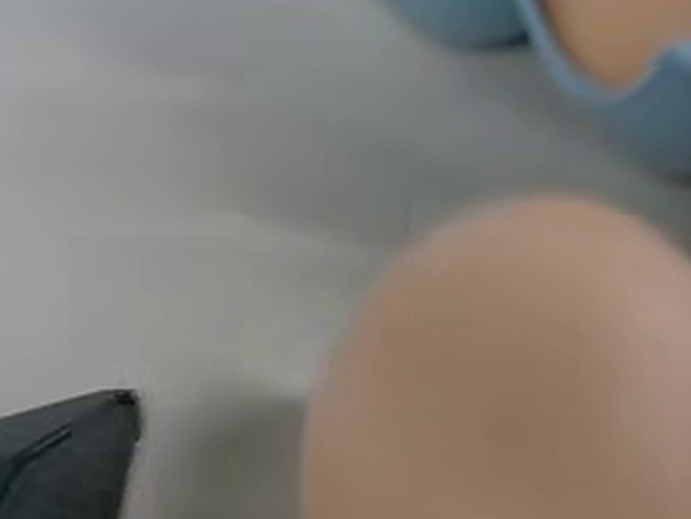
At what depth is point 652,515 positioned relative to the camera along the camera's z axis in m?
0.074

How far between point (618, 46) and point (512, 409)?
0.070 metres

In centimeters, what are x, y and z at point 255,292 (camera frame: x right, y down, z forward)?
(-1.1, 0.4, 13.3)

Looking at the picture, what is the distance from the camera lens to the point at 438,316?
0.280ft

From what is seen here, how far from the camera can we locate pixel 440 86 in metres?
0.164

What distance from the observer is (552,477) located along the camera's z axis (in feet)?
0.245

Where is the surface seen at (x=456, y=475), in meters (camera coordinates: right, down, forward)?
(0.008, 0.016, 0.077)

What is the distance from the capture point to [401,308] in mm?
89

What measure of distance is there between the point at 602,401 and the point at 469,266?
17mm

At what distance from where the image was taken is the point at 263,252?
13.9 centimetres

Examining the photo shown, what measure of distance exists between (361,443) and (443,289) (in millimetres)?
14

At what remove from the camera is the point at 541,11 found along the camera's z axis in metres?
0.145

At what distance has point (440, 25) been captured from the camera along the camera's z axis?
163mm

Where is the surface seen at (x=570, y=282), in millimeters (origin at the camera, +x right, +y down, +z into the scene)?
(18, 2, 84)

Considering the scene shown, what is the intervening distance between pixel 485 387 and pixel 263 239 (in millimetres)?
66

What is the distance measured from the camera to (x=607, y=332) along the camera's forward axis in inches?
3.18

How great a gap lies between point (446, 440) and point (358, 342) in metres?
0.015
